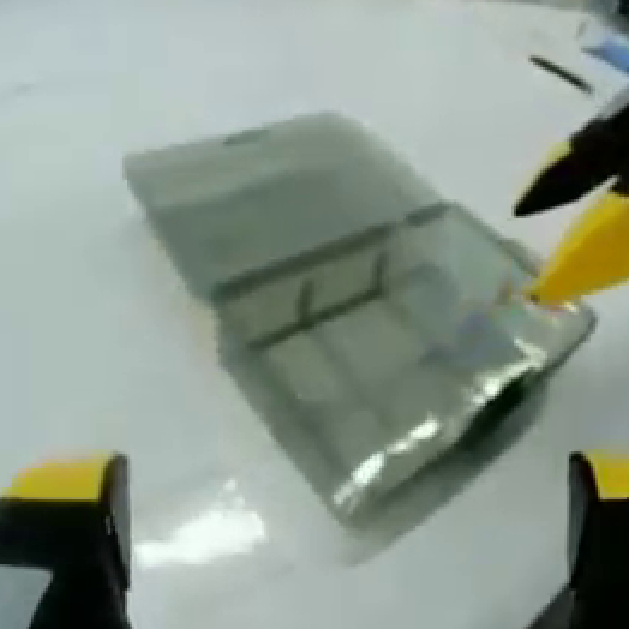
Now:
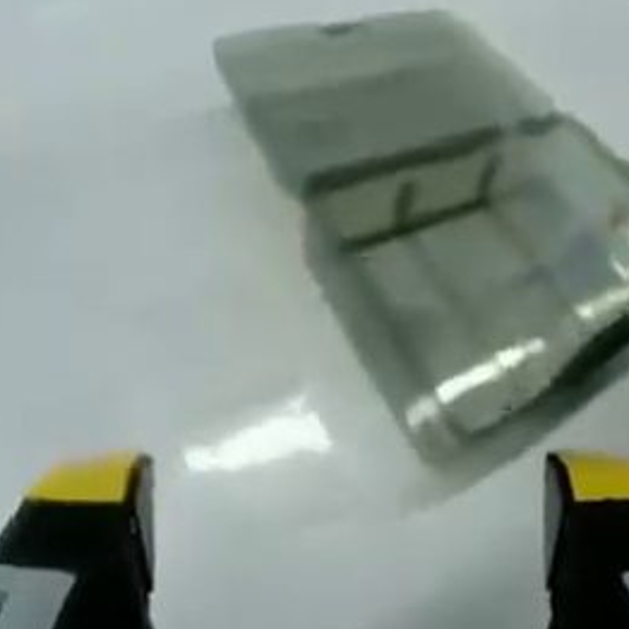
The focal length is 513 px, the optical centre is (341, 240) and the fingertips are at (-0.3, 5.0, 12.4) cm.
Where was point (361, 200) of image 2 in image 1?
[266, 302]
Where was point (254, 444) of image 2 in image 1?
[182, 530]
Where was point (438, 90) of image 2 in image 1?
[330, 192]
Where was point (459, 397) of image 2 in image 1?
[370, 472]
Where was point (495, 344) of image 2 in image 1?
[401, 422]
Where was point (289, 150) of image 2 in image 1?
[197, 261]
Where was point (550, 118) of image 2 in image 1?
[436, 208]
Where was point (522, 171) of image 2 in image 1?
[412, 260]
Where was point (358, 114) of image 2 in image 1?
[259, 222]
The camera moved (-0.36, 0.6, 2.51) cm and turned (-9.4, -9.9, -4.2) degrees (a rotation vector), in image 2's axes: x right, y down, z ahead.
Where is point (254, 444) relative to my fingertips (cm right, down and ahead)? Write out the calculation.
Same point in image 1: (182, 530)
Lens distortion: too large to triangulate
Depth ≈ 17.9 cm
Right of the camera ≈ -3.3 cm
Down from the camera ≈ 7.6 cm
From the fingertips = (right, down, depth) − fingertips = (-3.3, 7.6, 17.9) − (-0.3, 5.0, 12.4) = (-3.0, 2.6, 5.5) cm
Would closing now pinch that exact spot? no
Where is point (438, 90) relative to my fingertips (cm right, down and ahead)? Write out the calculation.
Same point in image 1: (330, 192)
Lens distortion: too large to triangulate
Depth ≈ 28.1 cm
Right of the camera ≈ 5.5 cm
Down from the camera ≈ -8.6 cm
From the fingertips = (right, down, depth) − fingertips = (5.5, -8.6, 28.1) − (-0.3, 5.0, 12.4) = (5.8, -13.6, 15.7) cm
Would closing now pinch that exact spot? no
